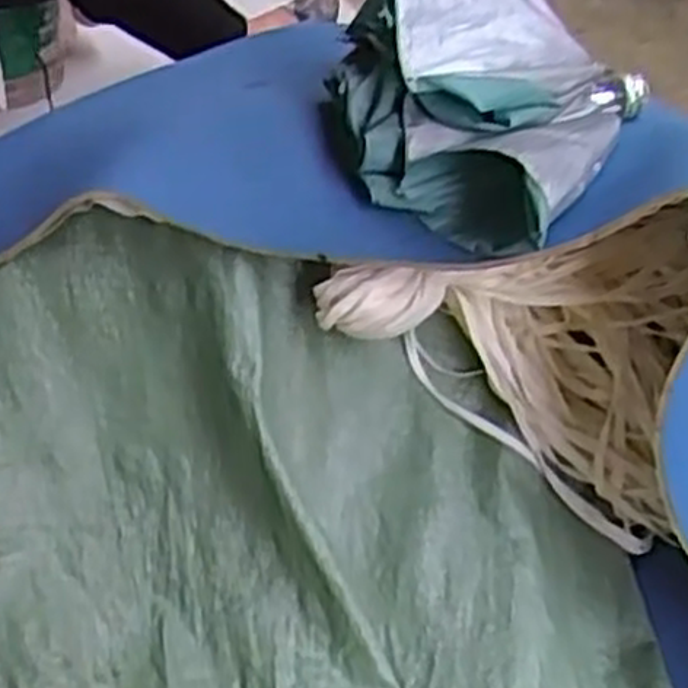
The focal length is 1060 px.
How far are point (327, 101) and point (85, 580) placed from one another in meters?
0.446

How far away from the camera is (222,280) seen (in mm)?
846

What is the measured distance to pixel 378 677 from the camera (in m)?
0.830

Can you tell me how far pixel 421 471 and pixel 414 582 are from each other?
92 mm

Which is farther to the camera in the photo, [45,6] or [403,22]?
[45,6]

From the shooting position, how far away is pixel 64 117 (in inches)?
37.22

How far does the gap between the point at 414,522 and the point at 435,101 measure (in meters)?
0.338

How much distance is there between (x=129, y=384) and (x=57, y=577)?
16.9cm

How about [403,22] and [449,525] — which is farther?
[449,525]

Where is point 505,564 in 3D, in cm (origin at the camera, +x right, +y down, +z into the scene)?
(13.0, 17.9, 86.2)

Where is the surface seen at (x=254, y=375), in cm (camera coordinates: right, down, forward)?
(-7.1, 2.5, 83.2)

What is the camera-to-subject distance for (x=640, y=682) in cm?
85.8

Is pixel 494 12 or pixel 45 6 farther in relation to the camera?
pixel 45 6

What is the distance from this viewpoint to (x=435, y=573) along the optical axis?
0.856m

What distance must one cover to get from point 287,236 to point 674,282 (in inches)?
11.80

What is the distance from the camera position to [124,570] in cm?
86.5

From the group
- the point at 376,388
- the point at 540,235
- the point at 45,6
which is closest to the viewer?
the point at 540,235

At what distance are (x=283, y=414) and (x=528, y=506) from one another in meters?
0.218

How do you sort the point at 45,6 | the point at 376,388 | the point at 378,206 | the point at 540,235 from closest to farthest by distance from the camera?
1. the point at 540,235
2. the point at 378,206
3. the point at 376,388
4. the point at 45,6

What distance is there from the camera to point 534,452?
90.5 cm

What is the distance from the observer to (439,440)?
0.893 meters

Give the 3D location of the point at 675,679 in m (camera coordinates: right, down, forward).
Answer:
(0.270, 0.275, 0.876)

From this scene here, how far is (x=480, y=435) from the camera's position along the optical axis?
2.970ft
